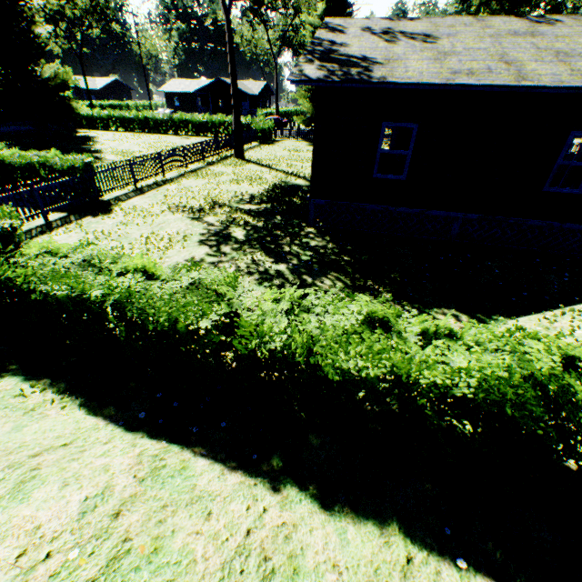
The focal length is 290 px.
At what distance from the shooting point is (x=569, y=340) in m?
5.52

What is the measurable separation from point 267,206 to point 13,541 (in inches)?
478

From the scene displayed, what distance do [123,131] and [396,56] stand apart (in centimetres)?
3904

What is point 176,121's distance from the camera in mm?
34062

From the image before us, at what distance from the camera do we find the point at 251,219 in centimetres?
1155

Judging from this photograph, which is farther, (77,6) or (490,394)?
(77,6)

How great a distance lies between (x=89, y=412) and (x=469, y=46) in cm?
1291

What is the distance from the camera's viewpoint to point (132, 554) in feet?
7.96

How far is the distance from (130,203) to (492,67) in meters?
13.5

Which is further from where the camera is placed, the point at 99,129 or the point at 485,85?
the point at 99,129

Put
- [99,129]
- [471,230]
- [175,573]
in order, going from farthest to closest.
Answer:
1. [99,129]
2. [471,230]
3. [175,573]

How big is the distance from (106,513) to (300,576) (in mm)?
1888

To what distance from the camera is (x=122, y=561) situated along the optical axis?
2352 millimetres

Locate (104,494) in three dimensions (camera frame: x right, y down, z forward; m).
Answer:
(-1.83, 1.99, 2.85)

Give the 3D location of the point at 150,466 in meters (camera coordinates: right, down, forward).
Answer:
(-1.62, 2.03, 3.35)

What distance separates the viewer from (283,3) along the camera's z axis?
41.1 metres

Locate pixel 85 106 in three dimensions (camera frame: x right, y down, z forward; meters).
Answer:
(-22.13, -19.79, 31.27)

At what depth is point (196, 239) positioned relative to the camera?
9797mm

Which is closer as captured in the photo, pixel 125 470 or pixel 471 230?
pixel 125 470

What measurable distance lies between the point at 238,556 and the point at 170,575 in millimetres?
586

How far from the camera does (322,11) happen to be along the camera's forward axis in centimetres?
2553

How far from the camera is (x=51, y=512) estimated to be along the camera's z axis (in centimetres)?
258

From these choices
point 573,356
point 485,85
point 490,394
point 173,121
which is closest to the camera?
point 490,394
